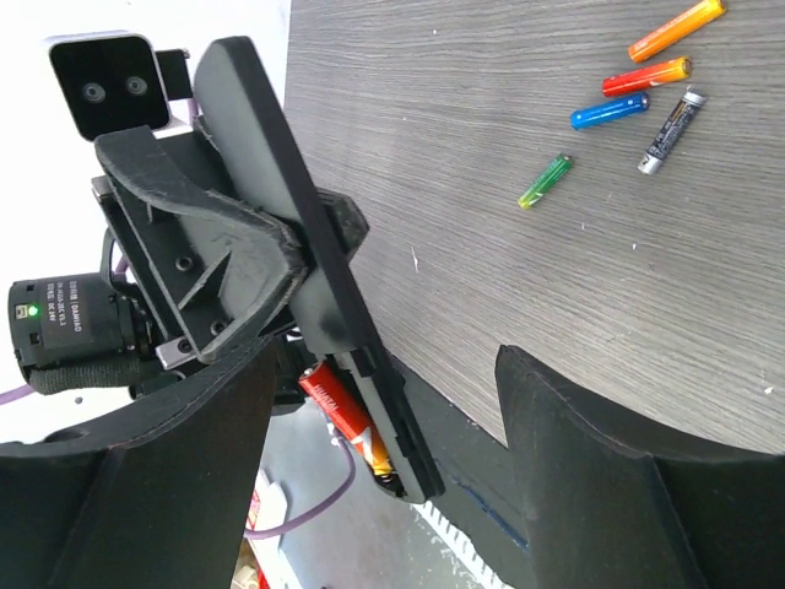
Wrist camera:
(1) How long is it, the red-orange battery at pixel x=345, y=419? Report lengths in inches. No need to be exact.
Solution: 2
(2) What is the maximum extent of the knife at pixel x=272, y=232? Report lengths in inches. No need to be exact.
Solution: not visible
